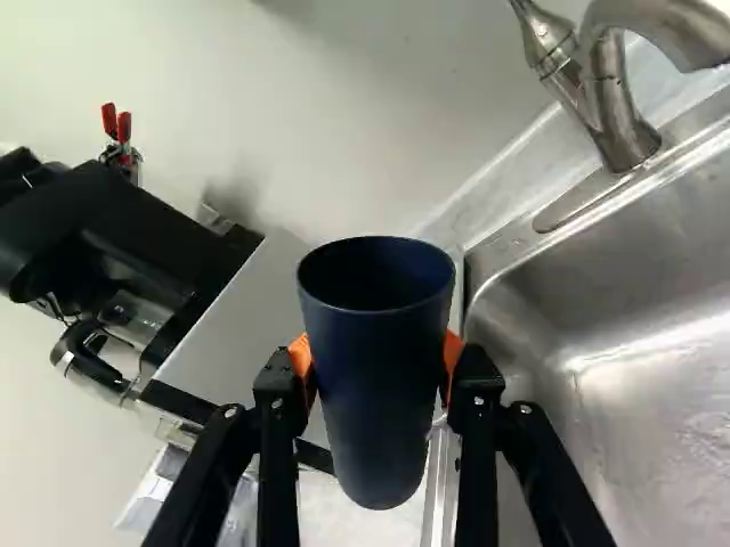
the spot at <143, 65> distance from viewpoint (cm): 47.3
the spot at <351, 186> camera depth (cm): 54.0
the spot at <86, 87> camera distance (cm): 52.5
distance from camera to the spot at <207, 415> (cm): 35.4
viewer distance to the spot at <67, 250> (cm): 39.3
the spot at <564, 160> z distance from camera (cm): 39.6
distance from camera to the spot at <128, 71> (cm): 48.5
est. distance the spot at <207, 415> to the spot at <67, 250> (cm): 32.7
